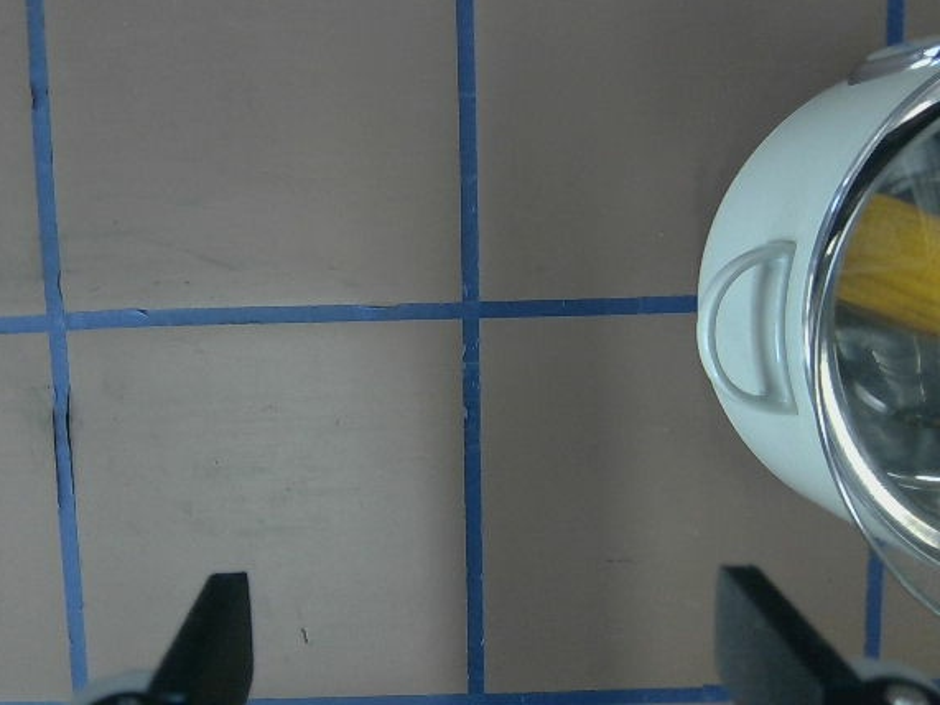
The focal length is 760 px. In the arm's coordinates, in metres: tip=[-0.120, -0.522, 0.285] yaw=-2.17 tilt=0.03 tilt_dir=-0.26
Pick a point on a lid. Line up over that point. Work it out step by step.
Lid: pixel (876, 294)
Going straight down, the gripper lands at: (444, 373)
Error right in the picture ≈ 0.198 m
Error up in the picture ≈ 0.048 m
Picture right, in the arm's axes = (cos(yaw), sin(yaw)) = (cos(-2.17), sin(-2.17)) = (-0.564, -0.826)
Picture up, in the arm's axes = (-sin(yaw), cos(yaw)) = (0.826, -0.564)
Move = error right × picture right + error up × picture up = 0.198 × (-0.564, -0.826) + 0.048 × (0.826, -0.564) = (-0.072, -0.191) m
New position = tip + move = (-0.120, -0.522) + (-0.072, -0.191) = (-0.192, -0.713) m
Length of the move = √((-0.072)² + (-0.191)²) = 0.204 m
Lined up before moving (within 0.02 m)? 0.204 ≥ 0.02, so no
